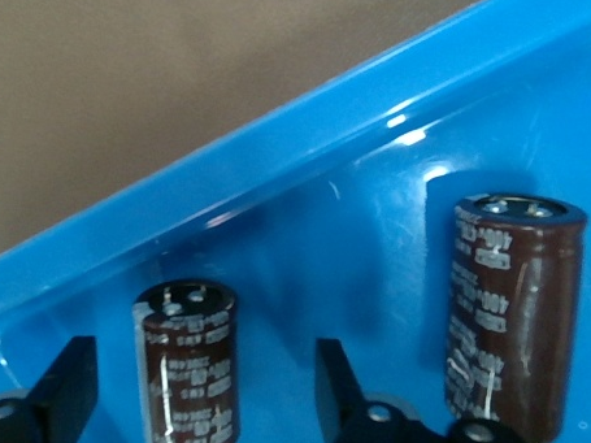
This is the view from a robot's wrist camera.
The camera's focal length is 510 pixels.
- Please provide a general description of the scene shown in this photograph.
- The photograph shows the inside of a glossy blue container resting against a plain brown surface. Two upright cylindrical components with pale printed text stand inside it. Black gripper parts are visible along the lower edge of the image.
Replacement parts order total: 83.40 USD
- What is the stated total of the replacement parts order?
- The stated total of the order is 83.40 USD.
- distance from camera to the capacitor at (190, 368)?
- 5.3 inches.
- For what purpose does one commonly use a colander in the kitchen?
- A colander is commonly used to drain water from foods such as pasta or washed vegetables.
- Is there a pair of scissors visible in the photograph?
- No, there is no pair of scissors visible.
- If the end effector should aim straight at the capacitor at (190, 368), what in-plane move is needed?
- Left by 0.1 inches, up by 0.6 inches.
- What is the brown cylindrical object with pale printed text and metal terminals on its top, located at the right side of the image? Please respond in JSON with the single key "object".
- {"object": "capacitor"}
